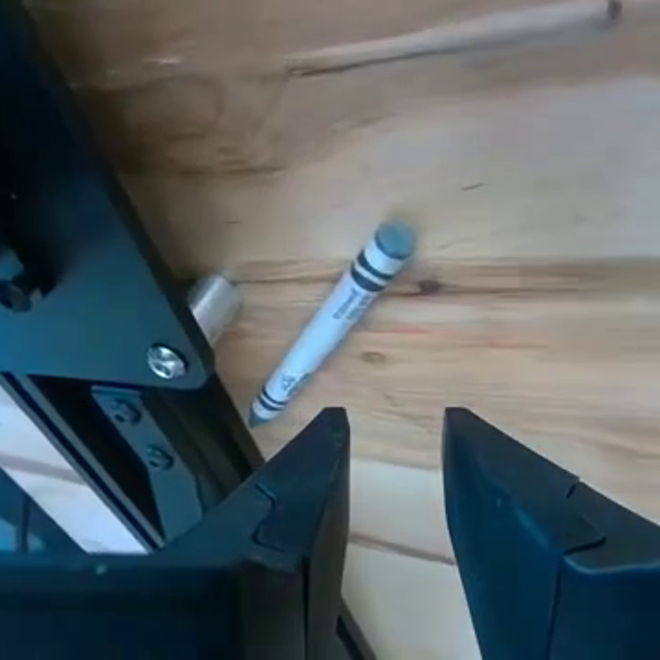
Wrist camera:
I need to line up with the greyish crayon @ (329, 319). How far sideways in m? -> Left by 0.014 m
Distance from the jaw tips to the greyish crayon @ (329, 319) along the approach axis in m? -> ~0.033 m
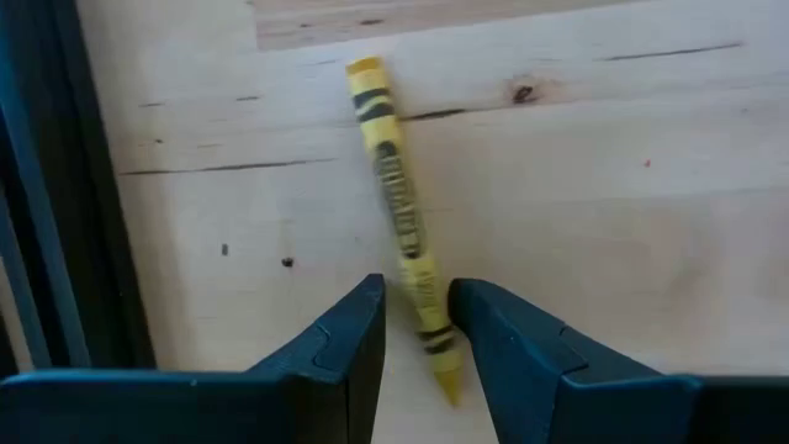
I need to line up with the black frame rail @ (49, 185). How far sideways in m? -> Left by 0.096 m
